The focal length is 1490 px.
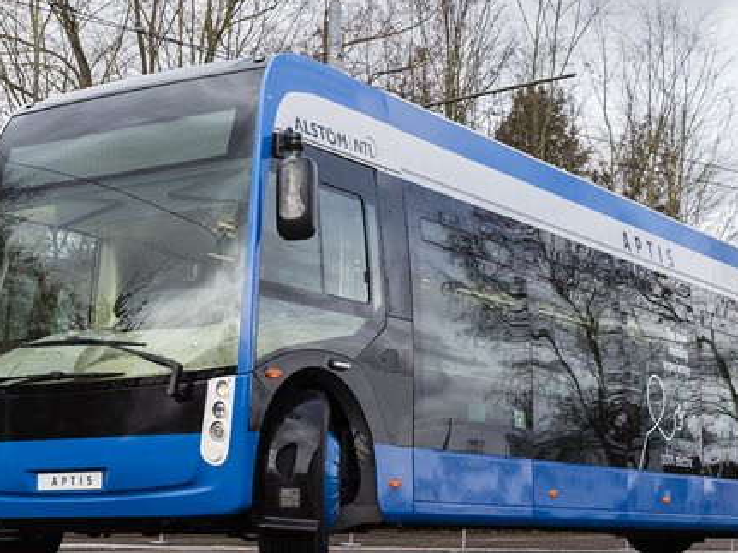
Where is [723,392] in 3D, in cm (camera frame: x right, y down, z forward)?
(379, 125, 1599)

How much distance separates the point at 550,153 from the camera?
34542 millimetres

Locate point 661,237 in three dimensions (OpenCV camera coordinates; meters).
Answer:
(3.06, -0.41, 15.64)

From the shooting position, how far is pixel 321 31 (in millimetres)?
26262

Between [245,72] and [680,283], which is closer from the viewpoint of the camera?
[245,72]

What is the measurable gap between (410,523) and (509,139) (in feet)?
76.8

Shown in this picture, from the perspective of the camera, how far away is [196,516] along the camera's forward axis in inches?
362

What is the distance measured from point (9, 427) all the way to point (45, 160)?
1.95 m

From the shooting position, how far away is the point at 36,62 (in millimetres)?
24882

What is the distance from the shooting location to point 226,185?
9.63 metres

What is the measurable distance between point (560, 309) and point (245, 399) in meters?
4.70

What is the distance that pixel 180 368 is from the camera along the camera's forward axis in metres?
9.28

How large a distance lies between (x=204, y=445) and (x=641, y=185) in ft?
92.5

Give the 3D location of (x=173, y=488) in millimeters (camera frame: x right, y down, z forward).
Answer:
(-1202, 1308, 9199)

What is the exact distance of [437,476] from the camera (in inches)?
427

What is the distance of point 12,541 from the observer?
10.5 metres

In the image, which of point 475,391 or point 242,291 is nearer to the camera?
point 242,291

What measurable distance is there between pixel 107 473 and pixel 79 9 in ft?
56.4

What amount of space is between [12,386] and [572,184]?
6258mm

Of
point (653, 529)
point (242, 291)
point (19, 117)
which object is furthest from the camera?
point (653, 529)

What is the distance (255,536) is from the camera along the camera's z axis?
32.5 ft

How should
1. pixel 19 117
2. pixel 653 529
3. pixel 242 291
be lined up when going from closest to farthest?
pixel 242 291
pixel 19 117
pixel 653 529

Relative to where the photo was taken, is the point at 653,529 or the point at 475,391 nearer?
the point at 475,391
